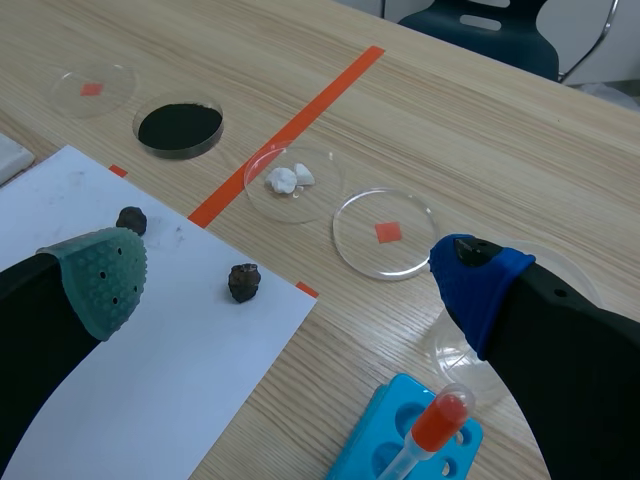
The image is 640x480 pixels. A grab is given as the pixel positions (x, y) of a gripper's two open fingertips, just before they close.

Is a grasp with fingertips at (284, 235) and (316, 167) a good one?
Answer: No

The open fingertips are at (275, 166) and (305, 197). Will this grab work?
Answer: Yes

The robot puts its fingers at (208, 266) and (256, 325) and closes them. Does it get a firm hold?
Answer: No

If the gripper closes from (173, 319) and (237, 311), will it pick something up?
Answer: No

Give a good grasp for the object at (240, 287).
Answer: [[217, 295], [274, 275]]

